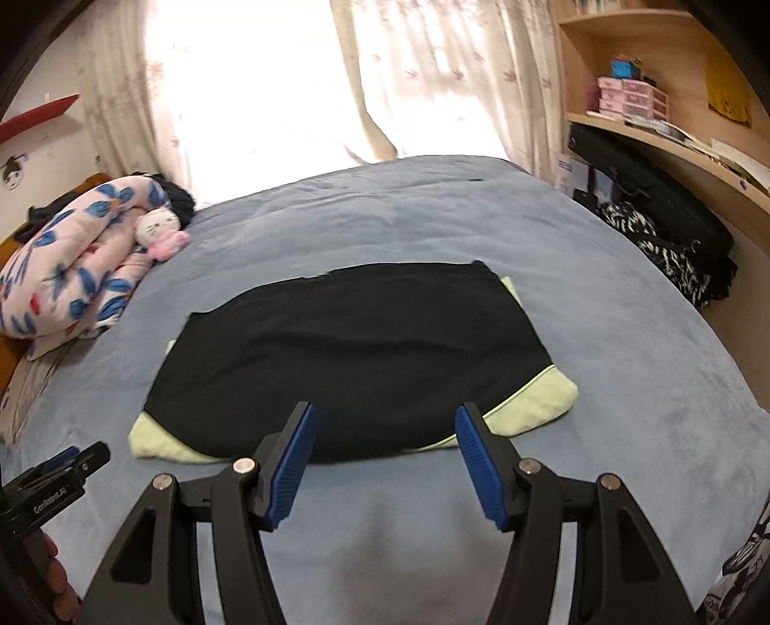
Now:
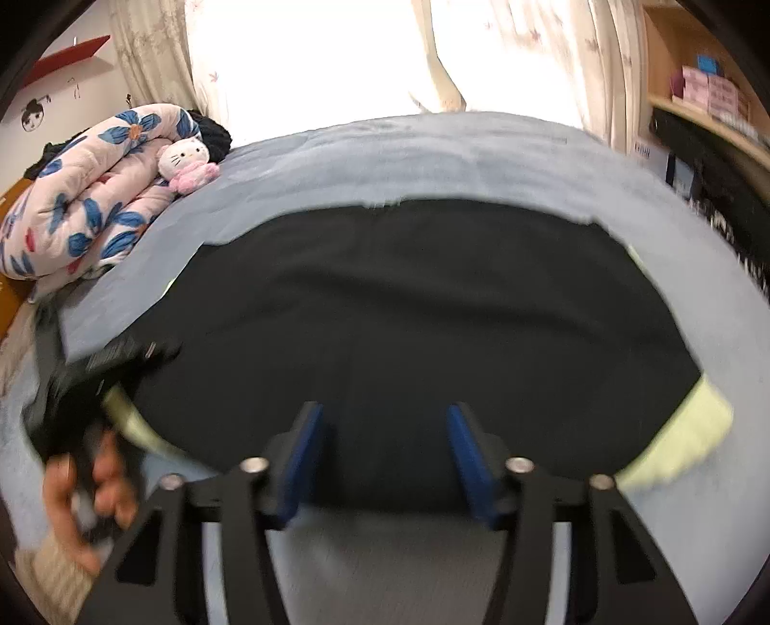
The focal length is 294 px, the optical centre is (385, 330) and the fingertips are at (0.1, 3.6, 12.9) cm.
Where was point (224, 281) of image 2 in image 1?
[217, 342]
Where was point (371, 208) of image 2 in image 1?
[309, 281]
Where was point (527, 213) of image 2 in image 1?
[423, 265]
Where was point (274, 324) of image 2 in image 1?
[255, 367]
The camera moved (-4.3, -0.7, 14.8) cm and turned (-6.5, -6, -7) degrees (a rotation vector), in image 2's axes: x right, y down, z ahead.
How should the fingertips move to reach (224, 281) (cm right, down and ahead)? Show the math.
In image 1: (217, 342)
Lens distortion: too large to triangulate
Estimated depth ≈ 25.3 cm
Right of the camera ≈ -15.7 cm
Down from the camera ≈ -4.8 cm
From the fingertips = (right, down, depth) - fingertips = (-15.7, -4.8, 25.3) - (0.1, 3.6, 12.9) = (-15.8, -8.4, 12.4) cm
If I closed now, would that point be between the fingertips? no
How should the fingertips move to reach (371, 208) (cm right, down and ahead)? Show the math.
In image 1: (309, 281)
Lens distortion: too large to triangulate
Estimated depth ≈ 28.7 cm
Right of the camera ≈ -1.4 cm
Down from the camera ≈ -12.6 cm
From the fingertips = (right, down, depth) - fingertips = (-1.4, -12.6, 28.7) - (0.1, 3.6, 12.9) = (-1.5, -16.2, 15.8) cm
If I closed now, would that point be between the fingertips? no
